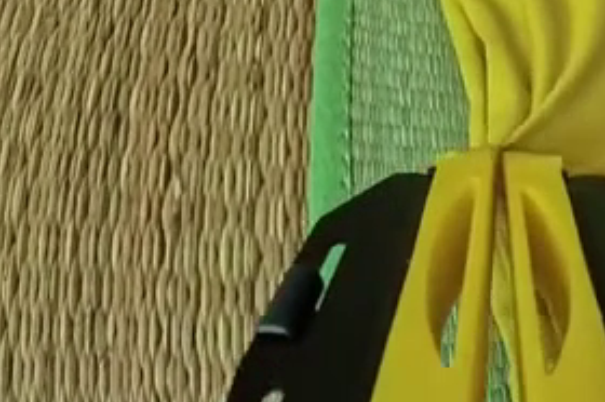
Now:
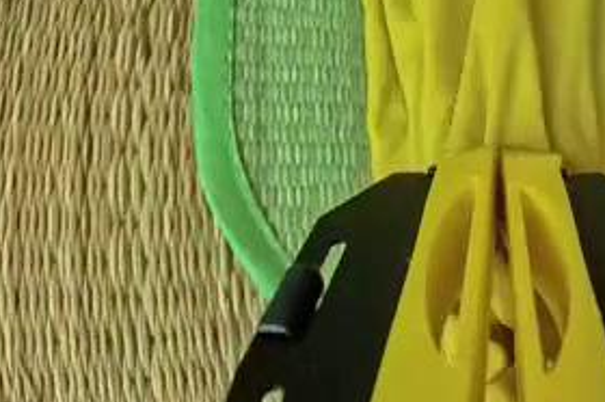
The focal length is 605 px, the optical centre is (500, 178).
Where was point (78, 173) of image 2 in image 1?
out of view
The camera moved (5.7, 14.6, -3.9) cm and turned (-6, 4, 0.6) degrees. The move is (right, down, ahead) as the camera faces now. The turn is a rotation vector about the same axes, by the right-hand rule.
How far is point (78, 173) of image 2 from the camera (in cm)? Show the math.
Same point in image 1: out of view, so can't triangulate
Depth by eye: about 19.7 cm
